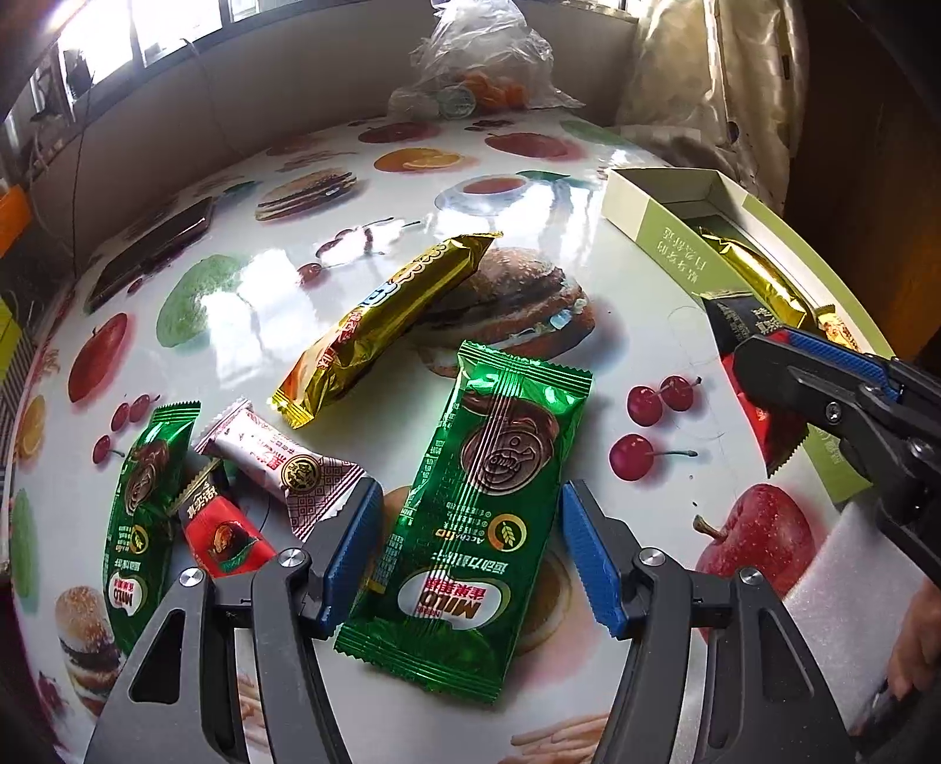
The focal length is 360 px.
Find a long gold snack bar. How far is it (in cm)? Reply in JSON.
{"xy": [341, 357], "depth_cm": 13.2}
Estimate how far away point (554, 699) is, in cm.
8.7
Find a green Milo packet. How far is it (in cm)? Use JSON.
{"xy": [439, 611], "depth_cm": 9.4}
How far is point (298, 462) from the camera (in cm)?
11.4
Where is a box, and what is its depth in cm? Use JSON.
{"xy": [654, 205], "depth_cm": 17.2}
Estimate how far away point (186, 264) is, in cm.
21.3
